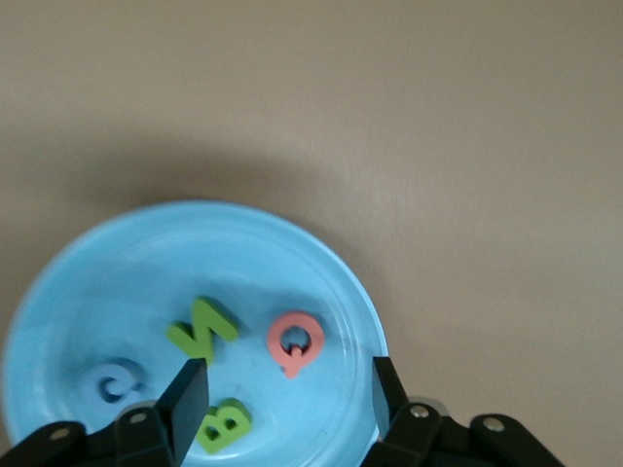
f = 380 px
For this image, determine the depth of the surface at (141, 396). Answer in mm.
215mm
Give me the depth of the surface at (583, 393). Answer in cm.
24.9cm
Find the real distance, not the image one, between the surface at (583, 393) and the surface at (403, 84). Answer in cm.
23.4cm
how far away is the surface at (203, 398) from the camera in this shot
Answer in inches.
5.9in
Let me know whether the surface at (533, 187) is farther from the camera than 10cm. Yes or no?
Yes
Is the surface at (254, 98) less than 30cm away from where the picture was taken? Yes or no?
Yes
